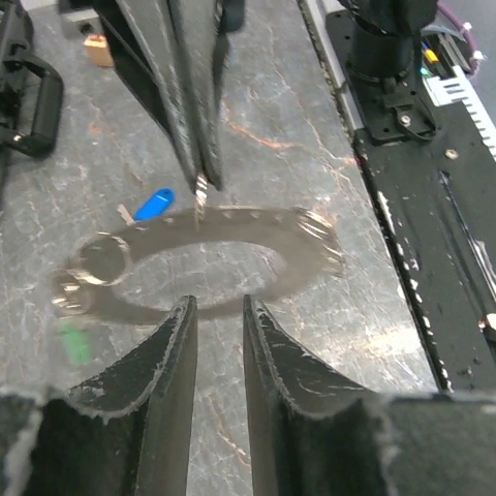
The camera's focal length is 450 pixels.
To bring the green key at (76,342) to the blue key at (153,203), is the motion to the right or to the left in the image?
right
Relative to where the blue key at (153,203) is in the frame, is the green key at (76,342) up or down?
down
